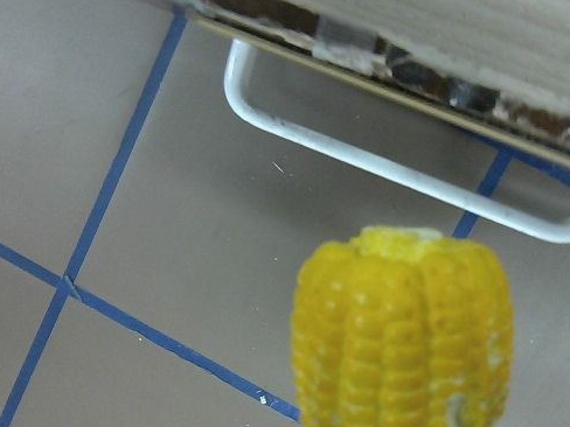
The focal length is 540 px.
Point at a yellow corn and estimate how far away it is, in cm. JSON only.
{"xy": [403, 321], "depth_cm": 10.2}
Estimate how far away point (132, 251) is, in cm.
40.3
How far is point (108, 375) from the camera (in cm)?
41.8
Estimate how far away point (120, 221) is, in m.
0.401
